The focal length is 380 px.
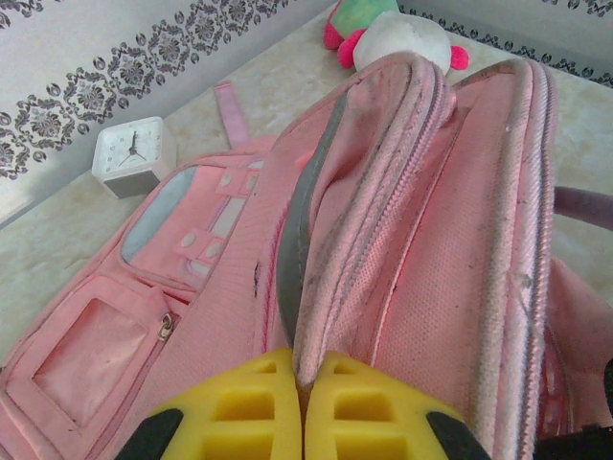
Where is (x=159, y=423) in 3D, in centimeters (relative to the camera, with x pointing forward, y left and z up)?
(6.0, 2.3, -3.1)

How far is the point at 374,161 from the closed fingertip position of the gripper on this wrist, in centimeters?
5.6

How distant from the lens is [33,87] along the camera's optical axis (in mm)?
404

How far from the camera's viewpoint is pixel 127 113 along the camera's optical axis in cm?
49.6

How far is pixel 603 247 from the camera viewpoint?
0.355 metres

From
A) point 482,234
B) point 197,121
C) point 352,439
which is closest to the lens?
point 352,439

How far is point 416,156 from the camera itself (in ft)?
0.324

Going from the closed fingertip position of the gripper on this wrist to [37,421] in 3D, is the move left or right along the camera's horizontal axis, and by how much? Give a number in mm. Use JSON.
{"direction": "left", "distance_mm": 189}

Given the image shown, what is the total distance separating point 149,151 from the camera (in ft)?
1.434

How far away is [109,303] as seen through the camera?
0.312 meters

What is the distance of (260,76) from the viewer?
0.554 m

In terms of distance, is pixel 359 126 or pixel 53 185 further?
pixel 53 185

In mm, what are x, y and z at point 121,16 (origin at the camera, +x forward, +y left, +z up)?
(429, 206, 249)

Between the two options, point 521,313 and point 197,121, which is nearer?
point 521,313

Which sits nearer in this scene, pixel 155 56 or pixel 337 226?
pixel 337 226

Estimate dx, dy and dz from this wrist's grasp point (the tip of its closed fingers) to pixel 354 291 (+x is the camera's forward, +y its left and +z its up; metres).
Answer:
(0.000, -0.013, 0.020)

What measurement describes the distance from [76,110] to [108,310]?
27.4cm

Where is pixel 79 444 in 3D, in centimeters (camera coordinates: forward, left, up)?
(25.6, 15.2, -14.5)

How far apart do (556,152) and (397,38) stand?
0.733 feet

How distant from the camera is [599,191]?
39.7cm

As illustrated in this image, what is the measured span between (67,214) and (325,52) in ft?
1.386

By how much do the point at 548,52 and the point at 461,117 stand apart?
588 mm

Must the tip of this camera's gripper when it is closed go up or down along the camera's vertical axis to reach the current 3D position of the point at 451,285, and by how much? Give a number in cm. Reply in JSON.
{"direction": "up", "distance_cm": 2.2}

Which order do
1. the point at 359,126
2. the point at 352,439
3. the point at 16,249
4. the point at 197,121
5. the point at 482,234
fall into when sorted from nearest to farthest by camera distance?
the point at 352,439 < the point at 482,234 < the point at 359,126 < the point at 16,249 < the point at 197,121

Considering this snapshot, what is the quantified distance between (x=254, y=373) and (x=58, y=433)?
268 mm

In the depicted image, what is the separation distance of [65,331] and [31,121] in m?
0.259

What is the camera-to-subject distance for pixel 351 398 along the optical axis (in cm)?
7.2
